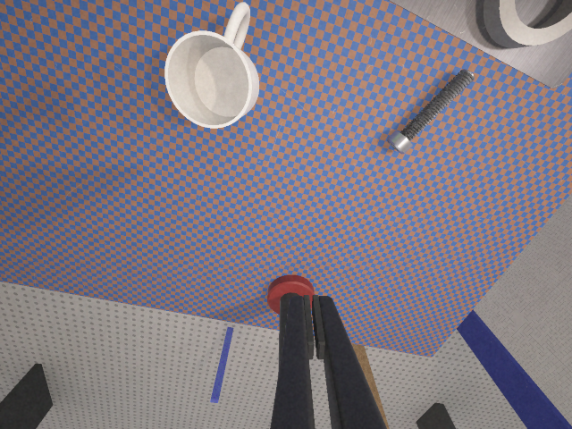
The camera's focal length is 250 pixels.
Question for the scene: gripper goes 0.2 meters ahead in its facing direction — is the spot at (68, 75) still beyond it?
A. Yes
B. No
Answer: A
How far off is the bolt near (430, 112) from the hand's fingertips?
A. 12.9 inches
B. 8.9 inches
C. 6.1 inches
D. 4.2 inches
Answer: A
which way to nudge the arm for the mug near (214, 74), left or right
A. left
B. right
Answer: A
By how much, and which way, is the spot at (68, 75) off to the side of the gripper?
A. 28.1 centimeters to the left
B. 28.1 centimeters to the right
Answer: A
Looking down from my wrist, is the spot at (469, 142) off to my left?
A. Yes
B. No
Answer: B
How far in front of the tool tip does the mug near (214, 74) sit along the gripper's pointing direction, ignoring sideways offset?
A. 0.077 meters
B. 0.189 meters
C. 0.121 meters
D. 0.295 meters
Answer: D
